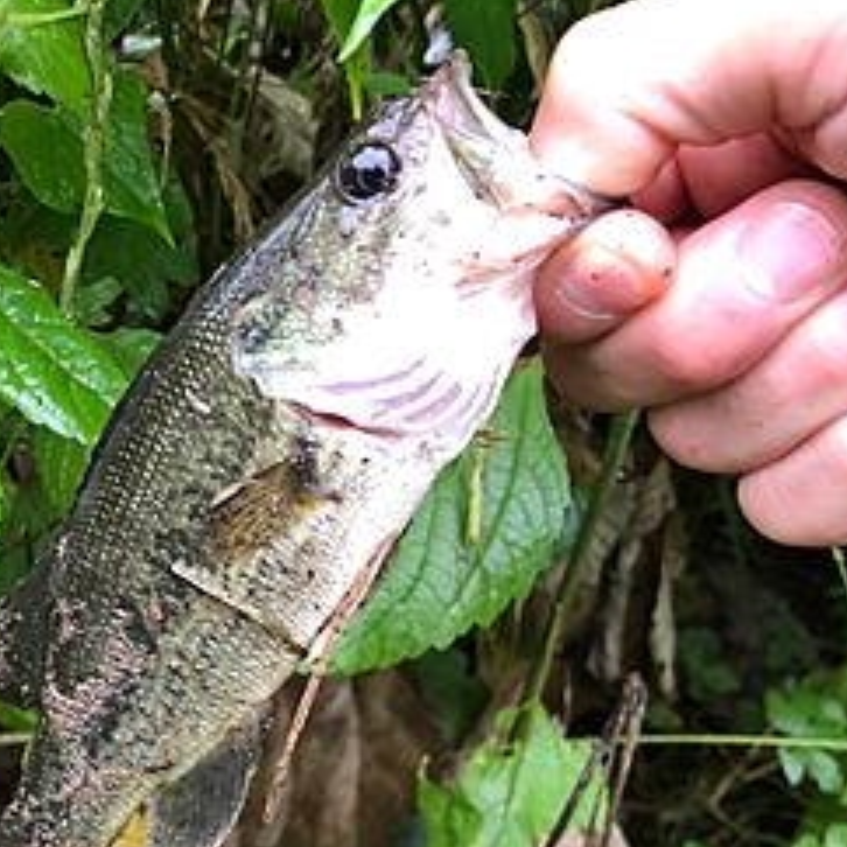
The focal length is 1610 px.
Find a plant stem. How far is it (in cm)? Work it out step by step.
Position in the image: (582, 551)
Edges: (526, 708), (631, 411)
Apparent span = √((631 − 526)² + (708 − 411)²) = 315 px
Real span ≈ 7.2 cm
Distance = focal length × real span ÷ apparent span = 1610 × 7.2 ÷ 315 = 36.8 cm
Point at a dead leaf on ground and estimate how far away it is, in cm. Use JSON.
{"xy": [299, 831], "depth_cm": 45.3}
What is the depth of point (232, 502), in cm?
26.6
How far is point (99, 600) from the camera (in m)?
0.280
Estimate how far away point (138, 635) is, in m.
0.279
